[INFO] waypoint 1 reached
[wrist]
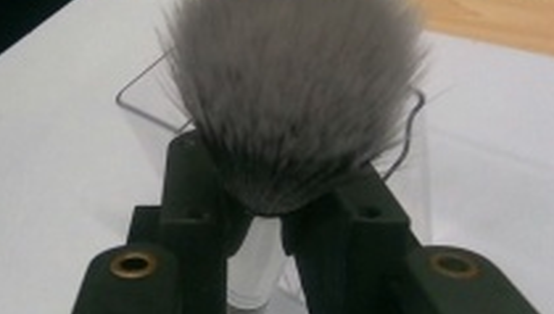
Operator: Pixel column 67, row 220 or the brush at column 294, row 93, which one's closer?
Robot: The brush at column 294, row 93
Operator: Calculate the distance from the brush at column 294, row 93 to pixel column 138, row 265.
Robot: 1.2 inches
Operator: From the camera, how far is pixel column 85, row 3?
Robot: 22.2 inches
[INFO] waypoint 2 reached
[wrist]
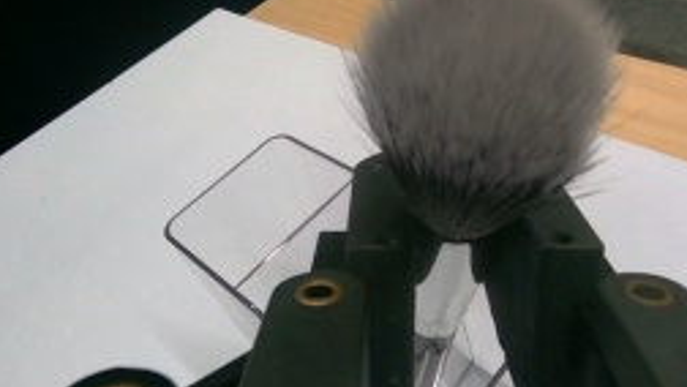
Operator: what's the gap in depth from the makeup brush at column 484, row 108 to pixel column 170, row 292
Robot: 10.7 inches
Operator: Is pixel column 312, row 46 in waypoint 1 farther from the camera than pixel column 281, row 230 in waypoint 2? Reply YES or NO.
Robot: NO
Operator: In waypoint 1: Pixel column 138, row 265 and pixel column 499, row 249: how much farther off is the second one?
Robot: 8.3 inches
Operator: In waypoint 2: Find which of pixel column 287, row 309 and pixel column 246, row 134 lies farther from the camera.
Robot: Pixel column 246, row 134
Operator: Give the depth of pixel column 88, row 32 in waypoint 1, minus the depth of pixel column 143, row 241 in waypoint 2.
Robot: 5.8 inches
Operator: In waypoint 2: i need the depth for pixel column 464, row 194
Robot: 3.0 inches
